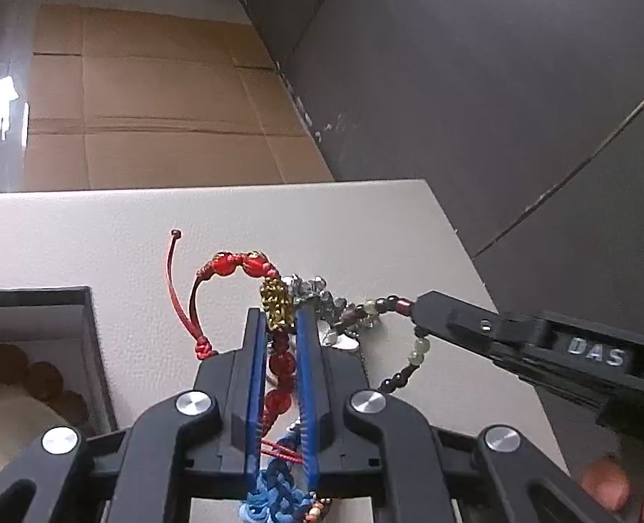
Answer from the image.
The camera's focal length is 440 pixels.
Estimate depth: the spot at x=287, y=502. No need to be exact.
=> About 0.19 m
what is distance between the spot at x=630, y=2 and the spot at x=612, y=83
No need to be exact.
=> About 0.13 m
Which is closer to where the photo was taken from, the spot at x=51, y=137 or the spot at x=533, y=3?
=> The spot at x=533, y=3
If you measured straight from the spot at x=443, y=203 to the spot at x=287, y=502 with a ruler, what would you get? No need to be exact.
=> About 0.71 m
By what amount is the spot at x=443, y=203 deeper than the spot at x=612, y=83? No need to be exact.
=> About 0.31 m
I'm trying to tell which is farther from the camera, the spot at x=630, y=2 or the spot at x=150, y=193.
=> The spot at x=630, y=2
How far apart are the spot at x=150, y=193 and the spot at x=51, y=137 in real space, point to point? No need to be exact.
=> About 0.66 m
